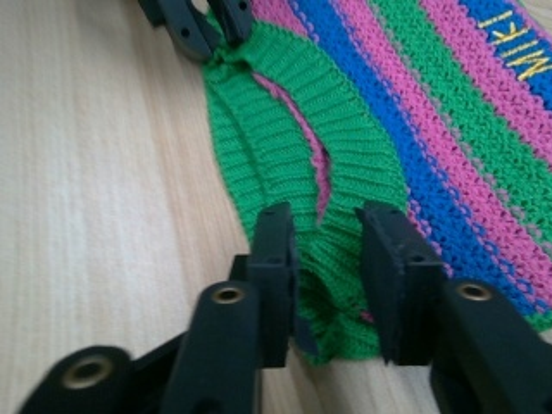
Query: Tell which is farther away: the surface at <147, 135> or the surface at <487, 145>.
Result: The surface at <147, 135>.
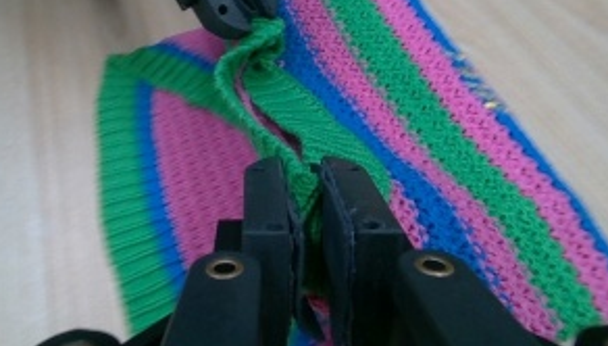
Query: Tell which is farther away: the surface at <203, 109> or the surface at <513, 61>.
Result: The surface at <513, 61>.
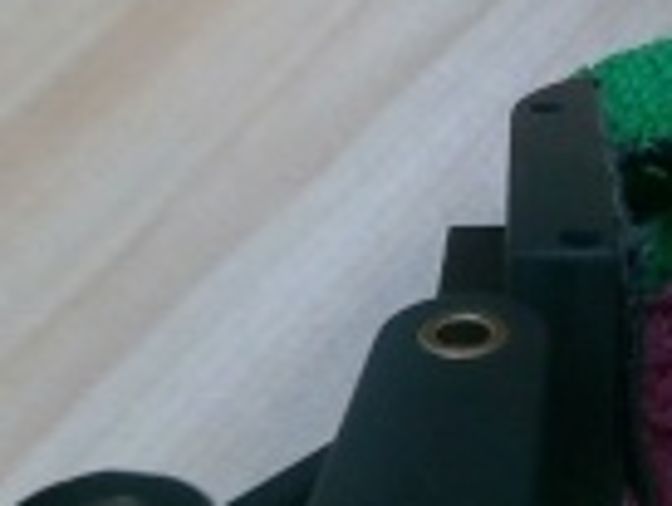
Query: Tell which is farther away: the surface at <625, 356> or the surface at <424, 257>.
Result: The surface at <424, 257>.
